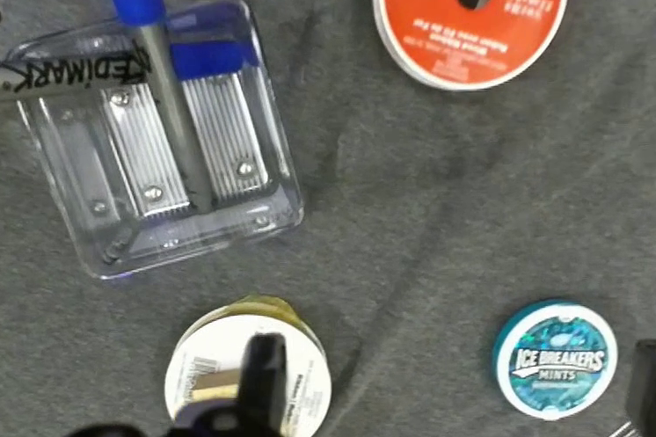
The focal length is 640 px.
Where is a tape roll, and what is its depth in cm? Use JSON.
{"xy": [466, 25], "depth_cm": 34.7}
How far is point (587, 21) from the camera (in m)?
0.375
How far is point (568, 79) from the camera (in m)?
0.383
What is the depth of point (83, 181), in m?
0.341
